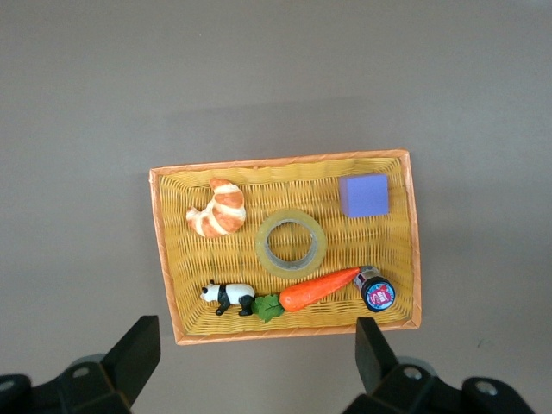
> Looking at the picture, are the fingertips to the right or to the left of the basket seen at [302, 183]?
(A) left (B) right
A
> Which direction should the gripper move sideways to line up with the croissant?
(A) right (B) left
B
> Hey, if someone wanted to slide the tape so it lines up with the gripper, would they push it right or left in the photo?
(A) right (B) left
B
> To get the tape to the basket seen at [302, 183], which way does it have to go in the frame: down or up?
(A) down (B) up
B
